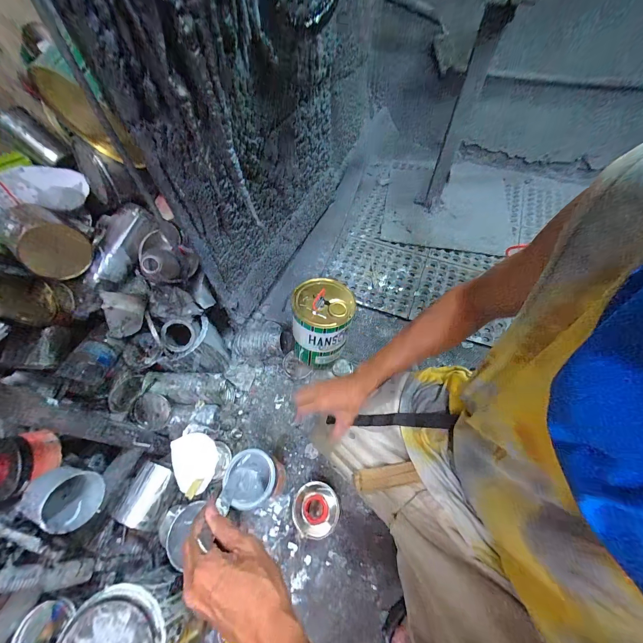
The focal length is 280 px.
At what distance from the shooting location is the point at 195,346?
0.663 meters

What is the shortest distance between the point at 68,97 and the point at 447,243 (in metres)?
1.053

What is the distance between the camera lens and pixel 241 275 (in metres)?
0.765

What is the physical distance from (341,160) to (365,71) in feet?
1.074

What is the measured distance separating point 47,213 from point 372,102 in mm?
1222

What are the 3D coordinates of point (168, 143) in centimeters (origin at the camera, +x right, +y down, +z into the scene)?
(-23.0, -26.8, 42.0)

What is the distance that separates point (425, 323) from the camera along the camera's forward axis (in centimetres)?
44.0

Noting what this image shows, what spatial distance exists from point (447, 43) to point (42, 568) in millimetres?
1849

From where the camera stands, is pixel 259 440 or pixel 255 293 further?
pixel 255 293

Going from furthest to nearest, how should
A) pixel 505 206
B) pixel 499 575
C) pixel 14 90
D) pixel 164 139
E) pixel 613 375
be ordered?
pixel 505 206, pixel 14 90, pixel 164 139, pixel 499 575, pixel 613 375

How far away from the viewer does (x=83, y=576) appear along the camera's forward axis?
484 millimetres

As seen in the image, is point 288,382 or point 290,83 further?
point 288,382

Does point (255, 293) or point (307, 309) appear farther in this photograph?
point (255, 293)

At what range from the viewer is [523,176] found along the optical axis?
121.1 centimetres

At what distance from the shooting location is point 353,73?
3.298ft

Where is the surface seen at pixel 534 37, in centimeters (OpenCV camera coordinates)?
(61.8, -82.5, 81.0)

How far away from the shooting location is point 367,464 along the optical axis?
20.97 inches

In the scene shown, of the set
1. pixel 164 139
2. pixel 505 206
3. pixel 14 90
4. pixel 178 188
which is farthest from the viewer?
pixel 505 206

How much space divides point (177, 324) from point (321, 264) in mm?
533

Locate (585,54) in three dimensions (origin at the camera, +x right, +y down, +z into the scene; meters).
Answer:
(0.832, -0.839, 0.877)

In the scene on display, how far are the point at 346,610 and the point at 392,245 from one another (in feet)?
3.315

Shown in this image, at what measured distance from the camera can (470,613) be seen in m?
0.323

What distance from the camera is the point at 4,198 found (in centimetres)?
55.6
